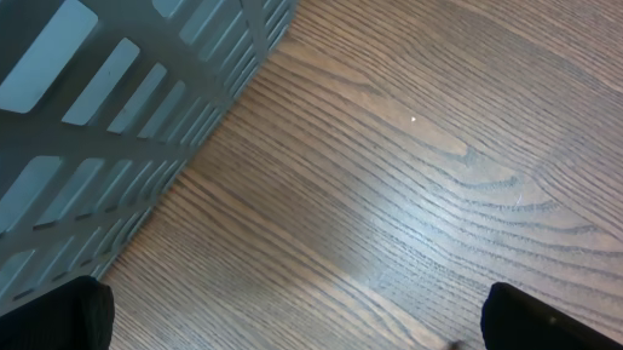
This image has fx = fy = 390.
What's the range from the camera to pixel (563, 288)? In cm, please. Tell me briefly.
In camera coordinates, pixel (563, 288) has a depth of 28.0 cm.
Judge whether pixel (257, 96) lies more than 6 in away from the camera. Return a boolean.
True
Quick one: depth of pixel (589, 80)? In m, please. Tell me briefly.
From the lens, pixel (589, 80) is about 0.284 m away.
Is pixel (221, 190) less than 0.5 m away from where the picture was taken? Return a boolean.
True
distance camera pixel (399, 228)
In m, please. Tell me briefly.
Pixel (399, 228) sits 0.283 m from the camera.
